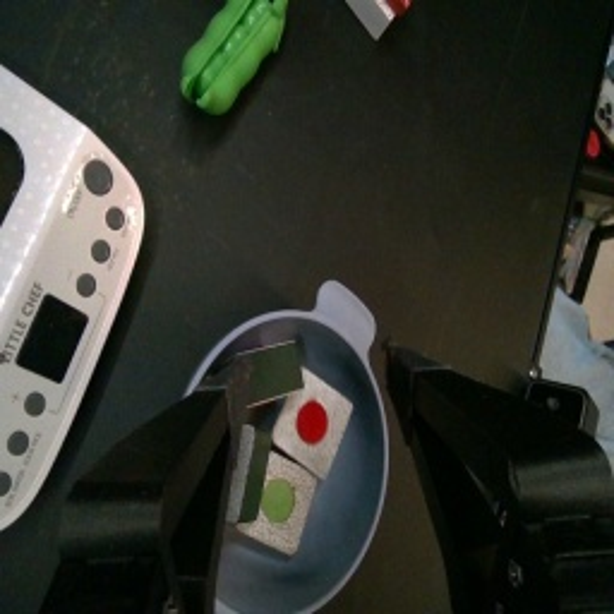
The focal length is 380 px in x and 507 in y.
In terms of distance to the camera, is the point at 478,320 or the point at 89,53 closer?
the point at 89,53

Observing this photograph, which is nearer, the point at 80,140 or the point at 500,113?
the point at 80,140

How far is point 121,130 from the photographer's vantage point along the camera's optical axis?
0.624 feet

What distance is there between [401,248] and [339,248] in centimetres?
4.6

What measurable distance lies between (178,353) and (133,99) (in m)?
0.102

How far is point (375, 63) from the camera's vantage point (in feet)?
0.802

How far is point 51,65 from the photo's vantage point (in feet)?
0.592

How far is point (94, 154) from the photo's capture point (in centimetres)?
16.7

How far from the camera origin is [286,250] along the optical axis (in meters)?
0.220

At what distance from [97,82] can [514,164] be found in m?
0.283

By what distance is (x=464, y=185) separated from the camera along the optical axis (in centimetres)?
26.9

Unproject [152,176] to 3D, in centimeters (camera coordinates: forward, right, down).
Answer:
(19.5, -8.1, -5.2)

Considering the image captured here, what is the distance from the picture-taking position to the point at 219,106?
0.191m

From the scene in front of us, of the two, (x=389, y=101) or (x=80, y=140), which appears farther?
(x=389, y=101)

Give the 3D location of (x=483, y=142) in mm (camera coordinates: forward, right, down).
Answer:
(276, 129, -93)

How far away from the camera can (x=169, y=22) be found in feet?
0.656

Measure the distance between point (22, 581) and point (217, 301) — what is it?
0.131 meters
